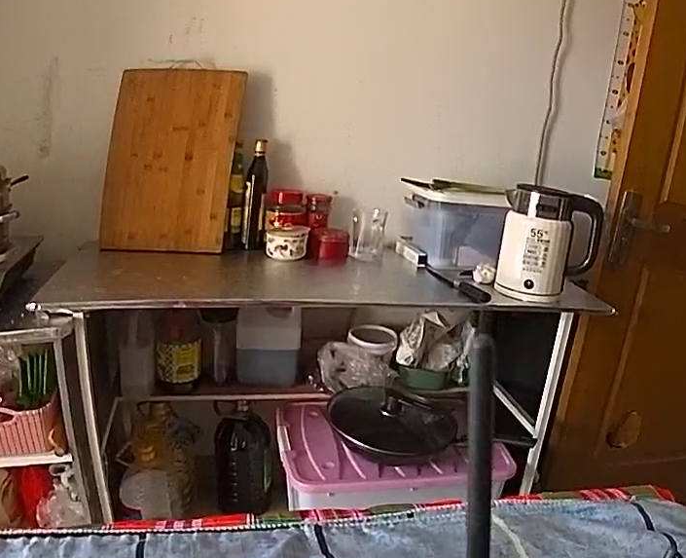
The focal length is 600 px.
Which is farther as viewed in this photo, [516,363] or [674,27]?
[516,363]

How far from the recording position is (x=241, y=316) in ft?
4.733

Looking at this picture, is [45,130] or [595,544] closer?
[595,544]

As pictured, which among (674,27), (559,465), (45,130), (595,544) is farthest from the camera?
(559,465)

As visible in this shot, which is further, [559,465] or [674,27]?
[559,465]

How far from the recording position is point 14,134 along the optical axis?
1.330 meters

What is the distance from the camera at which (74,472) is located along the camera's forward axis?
3.587 ft

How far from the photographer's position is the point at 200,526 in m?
0.495

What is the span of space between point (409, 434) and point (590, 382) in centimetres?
51.8

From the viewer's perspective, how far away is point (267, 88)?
1.447m

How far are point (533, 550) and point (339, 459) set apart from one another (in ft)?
2.834

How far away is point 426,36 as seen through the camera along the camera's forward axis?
4.856 ft

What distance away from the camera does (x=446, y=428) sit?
4.311 ft

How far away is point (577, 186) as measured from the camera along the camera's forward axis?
1674 mm

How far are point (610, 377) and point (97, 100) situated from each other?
1497 mm

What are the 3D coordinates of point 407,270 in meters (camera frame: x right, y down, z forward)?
(0.148, -0.020, 1.396)

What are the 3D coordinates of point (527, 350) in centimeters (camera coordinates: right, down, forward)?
(46.8, 17.5, 146.7)

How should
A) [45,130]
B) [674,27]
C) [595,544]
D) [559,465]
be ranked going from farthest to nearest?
1. [559,465]
2. [45,130]
3. [674,27]
4. [595,544]

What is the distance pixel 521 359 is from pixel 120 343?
39.79 inches

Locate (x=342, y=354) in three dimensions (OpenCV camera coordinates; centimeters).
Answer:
(-0.2, 19.1, 151.1)

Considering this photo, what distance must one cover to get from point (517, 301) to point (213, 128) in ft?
2.654

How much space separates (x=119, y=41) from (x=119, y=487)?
3.500ft

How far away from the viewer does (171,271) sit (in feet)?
4.147
